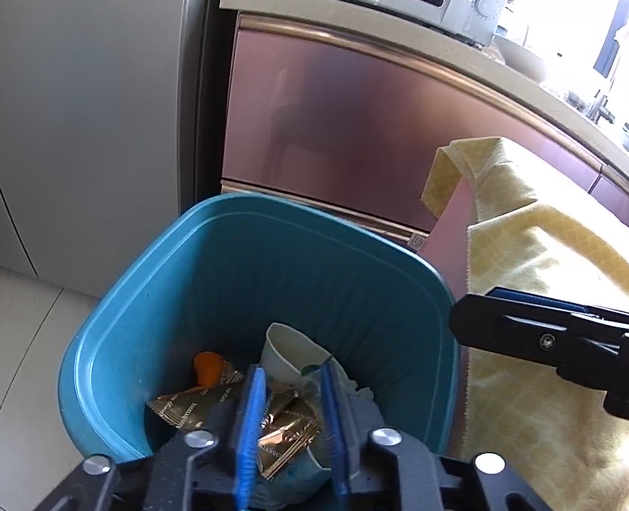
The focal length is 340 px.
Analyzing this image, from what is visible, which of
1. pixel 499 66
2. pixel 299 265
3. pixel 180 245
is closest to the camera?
pixel 180 245

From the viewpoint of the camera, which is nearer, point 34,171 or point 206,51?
point 206,51

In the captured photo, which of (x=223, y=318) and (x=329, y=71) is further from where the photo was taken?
(x=329, y=71)

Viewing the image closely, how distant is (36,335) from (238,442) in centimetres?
101.0

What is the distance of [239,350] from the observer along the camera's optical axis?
1.036ft

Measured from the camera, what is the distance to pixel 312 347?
0.296 meters

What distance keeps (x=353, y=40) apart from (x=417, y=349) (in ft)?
1.455

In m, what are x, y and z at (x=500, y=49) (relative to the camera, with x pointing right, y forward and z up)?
(0.394, 0.544, 0.440)

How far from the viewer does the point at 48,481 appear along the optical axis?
48.3 centimetres

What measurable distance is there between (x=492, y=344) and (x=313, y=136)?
51.8 centimetres

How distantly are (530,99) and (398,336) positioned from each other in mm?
486

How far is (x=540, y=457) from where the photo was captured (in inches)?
3.77

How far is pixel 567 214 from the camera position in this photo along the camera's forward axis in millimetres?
221

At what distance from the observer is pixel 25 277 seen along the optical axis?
2.676ft

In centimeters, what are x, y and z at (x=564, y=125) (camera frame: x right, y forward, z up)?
(44.8, 45.8, 24.3)

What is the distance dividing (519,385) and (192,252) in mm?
210

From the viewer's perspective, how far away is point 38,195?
561mm

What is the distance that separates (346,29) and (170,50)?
253 mm

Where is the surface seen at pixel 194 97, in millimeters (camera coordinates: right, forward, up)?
(-186, 485, 258)

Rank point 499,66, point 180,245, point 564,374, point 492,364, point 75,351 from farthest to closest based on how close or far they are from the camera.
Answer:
1. point 499,66
2. point 180,245
3. point 492,364
4. point 75,351
5. point 564,374

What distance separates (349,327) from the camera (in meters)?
0.278

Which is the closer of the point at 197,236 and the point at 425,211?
the point at 197,236

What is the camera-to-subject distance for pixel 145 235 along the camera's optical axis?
62.8cm
